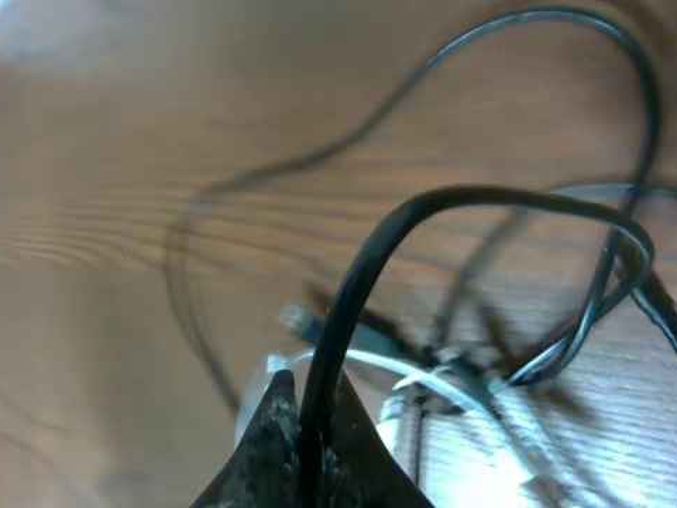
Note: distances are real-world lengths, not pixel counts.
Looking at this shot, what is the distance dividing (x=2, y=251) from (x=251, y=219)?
476mm

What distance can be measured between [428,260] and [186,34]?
0.251m

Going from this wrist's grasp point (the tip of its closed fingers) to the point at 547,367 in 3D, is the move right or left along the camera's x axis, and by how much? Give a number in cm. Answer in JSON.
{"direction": "right", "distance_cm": 9.7}

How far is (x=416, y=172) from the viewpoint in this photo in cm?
23.4

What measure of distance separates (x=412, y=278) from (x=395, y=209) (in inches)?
1.42

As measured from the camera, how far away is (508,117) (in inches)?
8.21

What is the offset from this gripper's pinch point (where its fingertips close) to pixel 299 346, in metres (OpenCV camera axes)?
(-0.015, 0.022, 0.186)

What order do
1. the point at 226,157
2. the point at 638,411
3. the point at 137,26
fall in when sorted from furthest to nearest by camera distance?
the point at 137,26 → the point at 226,157 → the point at 638,411

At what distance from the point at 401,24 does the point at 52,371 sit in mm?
505

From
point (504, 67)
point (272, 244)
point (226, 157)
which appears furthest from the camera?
point (226, 157)

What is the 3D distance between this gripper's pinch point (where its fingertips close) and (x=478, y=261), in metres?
0.147

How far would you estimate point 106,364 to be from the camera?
0.420 m

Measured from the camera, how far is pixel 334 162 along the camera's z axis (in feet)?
0.859

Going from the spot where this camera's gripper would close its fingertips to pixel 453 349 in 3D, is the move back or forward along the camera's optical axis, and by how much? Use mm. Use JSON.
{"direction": "forward", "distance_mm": 132}

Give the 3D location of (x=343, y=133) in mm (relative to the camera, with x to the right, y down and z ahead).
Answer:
(2, -68, 257)

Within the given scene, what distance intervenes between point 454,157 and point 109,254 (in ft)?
1.085

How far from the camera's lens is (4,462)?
23.36 inches

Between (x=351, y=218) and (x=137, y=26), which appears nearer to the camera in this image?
(x=351, y=218)

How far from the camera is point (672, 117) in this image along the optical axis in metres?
0.177

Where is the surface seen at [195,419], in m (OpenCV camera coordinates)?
(-0.110, 0.128, 0.343)

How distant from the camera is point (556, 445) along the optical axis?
0.202 meters

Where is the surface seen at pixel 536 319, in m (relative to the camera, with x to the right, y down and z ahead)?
(0.085, 0.028, 0.205)

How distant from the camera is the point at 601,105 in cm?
18.9

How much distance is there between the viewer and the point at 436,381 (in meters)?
0.224

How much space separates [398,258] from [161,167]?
221 mm

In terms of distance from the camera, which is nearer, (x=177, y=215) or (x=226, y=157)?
(x=226, y=157)

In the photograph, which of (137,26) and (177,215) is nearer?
(177,215)
